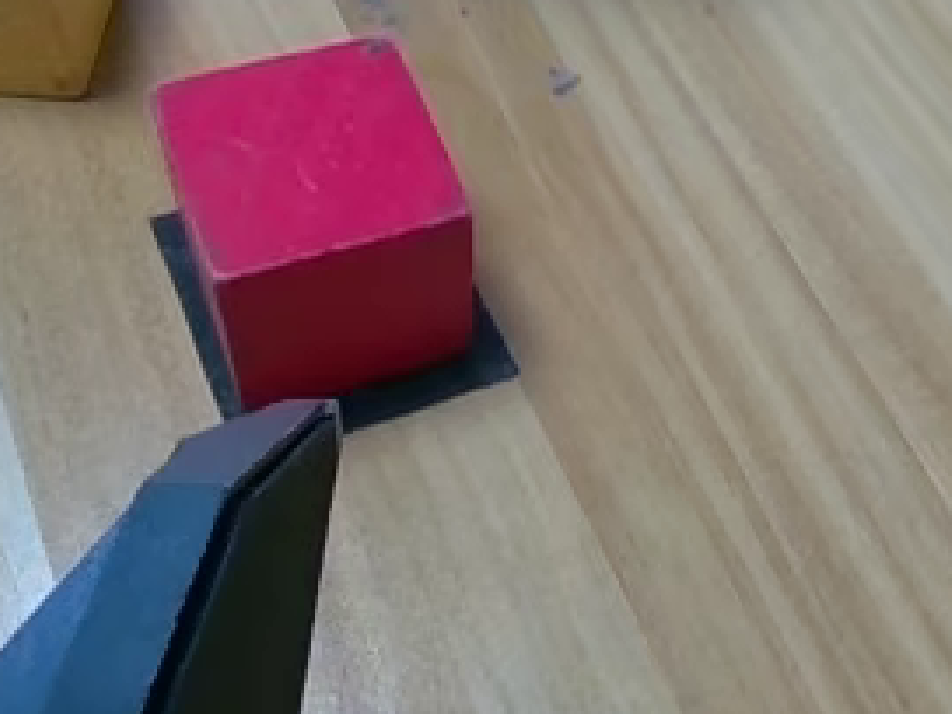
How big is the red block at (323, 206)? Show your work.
Physical size: about 5.3 cm
Edges: (280, 61), (376, 379)
Size in pixels = sqrt((376 - 280)^2 + (379 - 61)^2) = 332 px
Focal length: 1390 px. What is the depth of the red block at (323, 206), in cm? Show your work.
Distance from the camera = focal length * physical size / size in pixels = 1390 * 5.3 / 332 = 22.2 cm
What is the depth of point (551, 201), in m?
0.260
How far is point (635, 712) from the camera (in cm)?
21.0
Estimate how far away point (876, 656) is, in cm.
21.9
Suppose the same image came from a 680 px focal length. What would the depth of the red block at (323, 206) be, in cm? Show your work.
Distance from the camera = focal length * physical size / size in pixels = 680 * 5.3 / 332 = 10.9 cm
